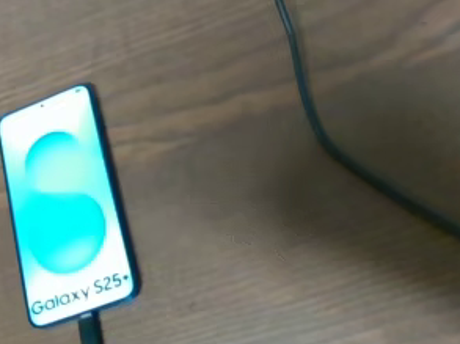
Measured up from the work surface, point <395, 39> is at 0.000 m.
